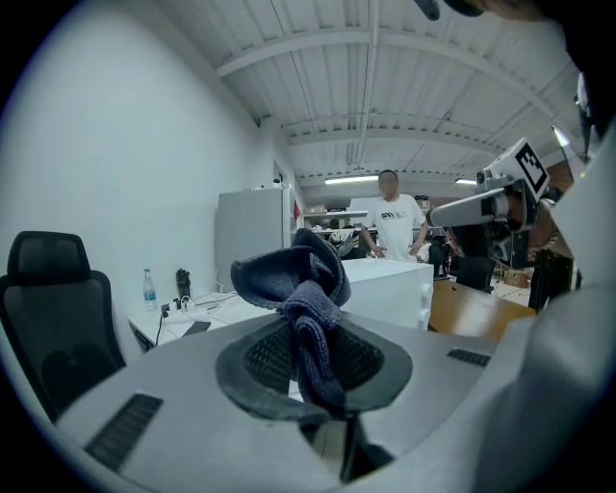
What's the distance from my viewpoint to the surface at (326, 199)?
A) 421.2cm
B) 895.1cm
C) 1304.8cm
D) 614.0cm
A) 421.2cm

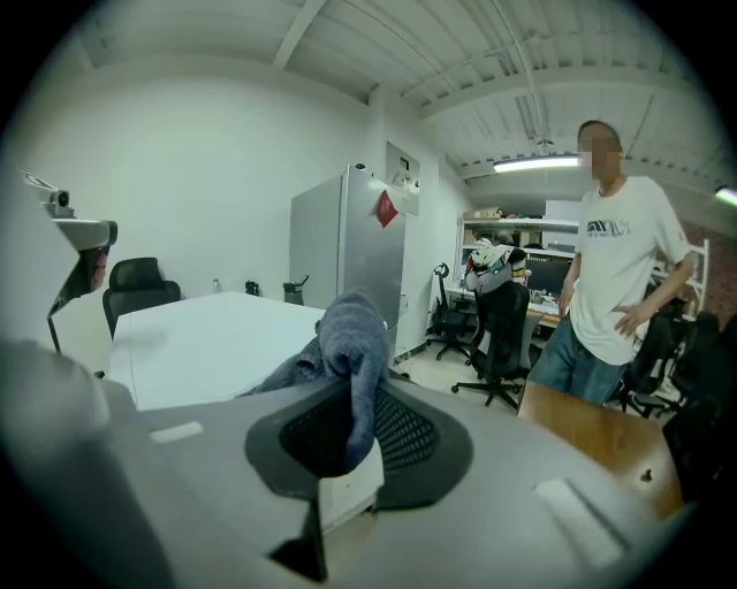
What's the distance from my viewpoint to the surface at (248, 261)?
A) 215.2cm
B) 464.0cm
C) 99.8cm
C) 99.8cm

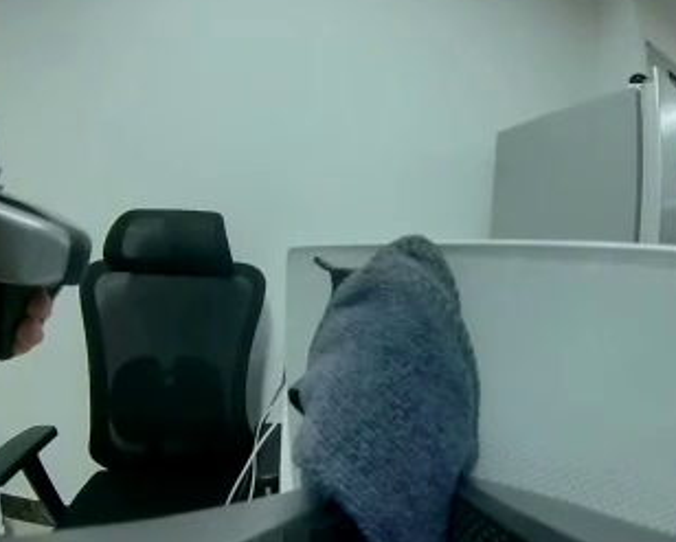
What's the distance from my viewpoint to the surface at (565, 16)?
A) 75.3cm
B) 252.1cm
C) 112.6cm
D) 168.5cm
C) 112.6cm

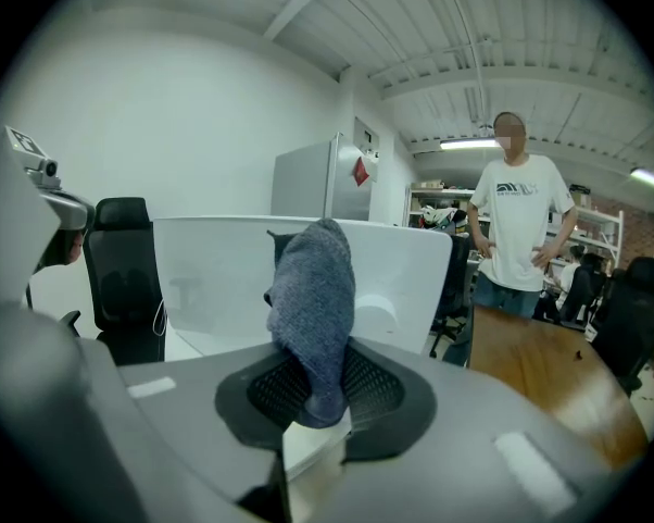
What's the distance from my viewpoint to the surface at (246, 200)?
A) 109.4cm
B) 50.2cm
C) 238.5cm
A) 109.4cm

